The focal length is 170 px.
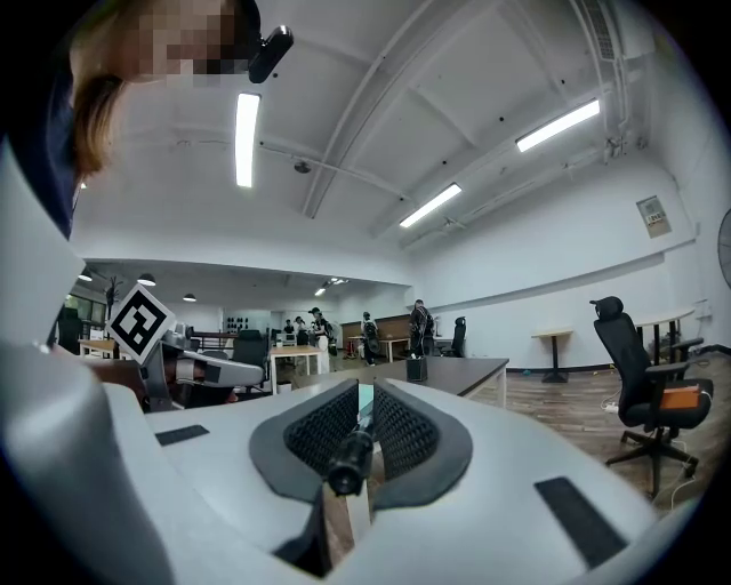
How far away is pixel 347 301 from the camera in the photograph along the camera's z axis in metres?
6.151

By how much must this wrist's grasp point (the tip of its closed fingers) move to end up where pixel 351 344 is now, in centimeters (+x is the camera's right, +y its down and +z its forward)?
(-52.8, 185.3, 592.1)

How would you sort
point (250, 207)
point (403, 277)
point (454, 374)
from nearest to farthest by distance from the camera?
1. point (454, 374)
2. point (250, 207)
3. point (403, 277)

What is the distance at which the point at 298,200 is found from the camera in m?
3.133

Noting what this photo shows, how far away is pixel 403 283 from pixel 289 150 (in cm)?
375.8

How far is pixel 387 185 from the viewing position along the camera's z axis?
8.613ft

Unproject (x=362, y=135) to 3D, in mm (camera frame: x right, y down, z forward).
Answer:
(-44, -1974, 1743)

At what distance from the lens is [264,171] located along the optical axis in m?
2.309

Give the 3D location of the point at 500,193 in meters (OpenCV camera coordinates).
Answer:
(2.351, -1.709, 2.322)

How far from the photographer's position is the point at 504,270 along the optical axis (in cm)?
272.6

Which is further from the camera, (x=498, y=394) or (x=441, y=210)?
(x=441, y=210)

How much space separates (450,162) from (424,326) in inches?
114.78

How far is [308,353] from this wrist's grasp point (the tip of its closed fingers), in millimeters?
2717

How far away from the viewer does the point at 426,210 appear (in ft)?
8.414

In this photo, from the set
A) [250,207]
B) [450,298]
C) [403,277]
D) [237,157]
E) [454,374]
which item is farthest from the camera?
[403,277]

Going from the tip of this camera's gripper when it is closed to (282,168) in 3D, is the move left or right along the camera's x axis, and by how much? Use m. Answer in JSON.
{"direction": "left", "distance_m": 1.362}

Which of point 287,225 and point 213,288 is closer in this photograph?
point 287,225

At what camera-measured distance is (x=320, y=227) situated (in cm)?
353.4

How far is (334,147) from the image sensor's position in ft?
6.734

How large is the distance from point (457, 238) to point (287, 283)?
4926 millimetres

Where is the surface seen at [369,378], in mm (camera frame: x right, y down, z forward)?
(20, 511, 946)

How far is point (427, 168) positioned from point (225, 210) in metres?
3.691

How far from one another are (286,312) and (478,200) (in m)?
5.681

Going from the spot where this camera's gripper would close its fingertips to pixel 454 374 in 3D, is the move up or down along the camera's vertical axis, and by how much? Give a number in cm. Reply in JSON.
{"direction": "down", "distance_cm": 40.8}

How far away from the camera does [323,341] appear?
12.015 feet

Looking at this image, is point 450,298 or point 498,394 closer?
point 498,394

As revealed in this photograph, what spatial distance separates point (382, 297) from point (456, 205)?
151.78 inches
